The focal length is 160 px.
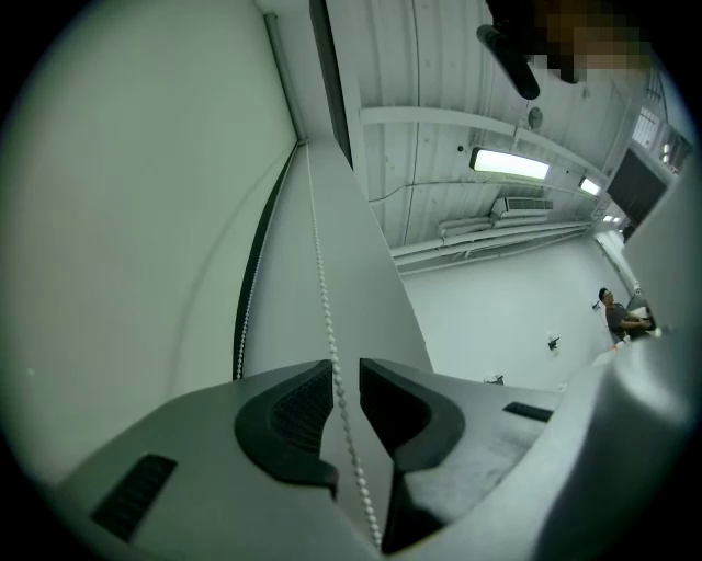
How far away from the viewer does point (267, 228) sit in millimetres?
340

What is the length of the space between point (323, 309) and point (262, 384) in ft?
0.53

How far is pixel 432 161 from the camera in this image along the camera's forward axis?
1.31 meters

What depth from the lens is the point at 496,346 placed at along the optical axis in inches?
64.95

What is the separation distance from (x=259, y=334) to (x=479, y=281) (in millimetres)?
2728

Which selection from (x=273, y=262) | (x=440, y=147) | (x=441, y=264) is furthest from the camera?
(x=441, y=264)

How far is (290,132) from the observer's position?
23.46 inches

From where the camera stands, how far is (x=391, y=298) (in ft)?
0.72

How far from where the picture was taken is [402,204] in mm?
1723

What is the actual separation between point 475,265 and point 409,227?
1.22m

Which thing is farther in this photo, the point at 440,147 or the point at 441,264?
the point at 441,264

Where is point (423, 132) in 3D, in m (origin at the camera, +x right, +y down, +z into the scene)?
(0.624, -1.276, 1.074)

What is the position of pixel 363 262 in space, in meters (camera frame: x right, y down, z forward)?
(0.019, -0.027, 0.260)

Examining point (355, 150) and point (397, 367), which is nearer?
point (397, 367)

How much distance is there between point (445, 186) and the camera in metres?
1.57

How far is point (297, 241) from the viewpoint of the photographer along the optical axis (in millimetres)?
310

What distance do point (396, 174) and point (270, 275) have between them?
5.320 feet
